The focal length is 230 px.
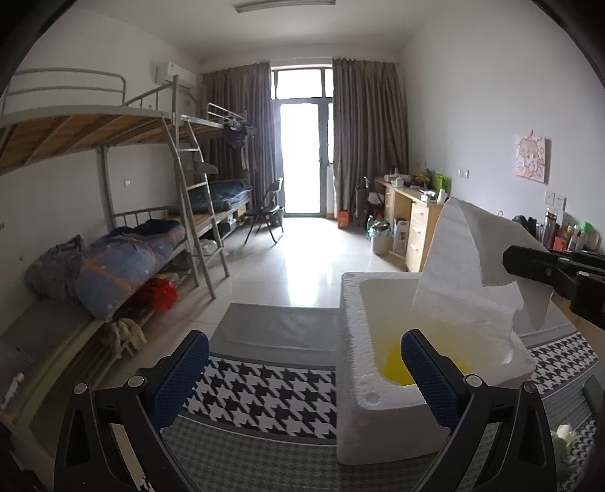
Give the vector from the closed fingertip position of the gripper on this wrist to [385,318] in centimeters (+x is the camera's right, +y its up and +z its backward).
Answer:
(10.0, -3.2, -13.8)

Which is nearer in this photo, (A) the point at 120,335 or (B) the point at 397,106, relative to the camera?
(A) the point at 120,335

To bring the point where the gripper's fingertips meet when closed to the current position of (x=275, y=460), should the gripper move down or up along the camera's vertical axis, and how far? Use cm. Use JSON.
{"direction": "down", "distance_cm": 19.3}

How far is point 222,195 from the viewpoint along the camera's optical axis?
9.648 feet

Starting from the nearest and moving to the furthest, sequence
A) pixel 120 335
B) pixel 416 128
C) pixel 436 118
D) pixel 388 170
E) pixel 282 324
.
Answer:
pixel 282 324 < pixel 120 335 < pixel 436 118 < pixel 416 128 < pixel 388 170

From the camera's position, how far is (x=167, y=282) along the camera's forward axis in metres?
1.534

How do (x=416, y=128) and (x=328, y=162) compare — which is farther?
(x=328, y=162)

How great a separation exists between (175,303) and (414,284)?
1.860 m

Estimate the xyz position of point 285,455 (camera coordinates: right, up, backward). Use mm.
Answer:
(-21, -224, -204)

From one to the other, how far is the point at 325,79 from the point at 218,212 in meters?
2.702

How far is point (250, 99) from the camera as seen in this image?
290.6 cm

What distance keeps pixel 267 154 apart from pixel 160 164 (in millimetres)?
1605

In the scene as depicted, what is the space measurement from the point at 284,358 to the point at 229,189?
10.477ft

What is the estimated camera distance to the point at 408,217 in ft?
7.714

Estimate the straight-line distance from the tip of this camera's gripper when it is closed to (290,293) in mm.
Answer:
1757

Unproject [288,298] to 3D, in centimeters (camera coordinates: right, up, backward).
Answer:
(-11.8, -27.0, -180.1)

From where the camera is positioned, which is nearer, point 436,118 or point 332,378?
point 332,378

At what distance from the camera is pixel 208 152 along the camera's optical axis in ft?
10.884

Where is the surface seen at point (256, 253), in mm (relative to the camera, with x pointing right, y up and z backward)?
(-533, 111, -2571)

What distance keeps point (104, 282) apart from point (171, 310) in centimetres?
87.0

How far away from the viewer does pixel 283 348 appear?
37.3 centimetres

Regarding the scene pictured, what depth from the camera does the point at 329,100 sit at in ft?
9.892

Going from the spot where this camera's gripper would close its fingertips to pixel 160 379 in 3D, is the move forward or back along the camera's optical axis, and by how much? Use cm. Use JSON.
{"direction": "back", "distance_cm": 6.6}

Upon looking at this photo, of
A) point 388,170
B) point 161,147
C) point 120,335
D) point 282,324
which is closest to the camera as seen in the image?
point 282,324

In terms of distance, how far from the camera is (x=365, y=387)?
0.133m

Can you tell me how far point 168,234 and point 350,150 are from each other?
2.849 m

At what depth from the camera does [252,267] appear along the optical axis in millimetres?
2256
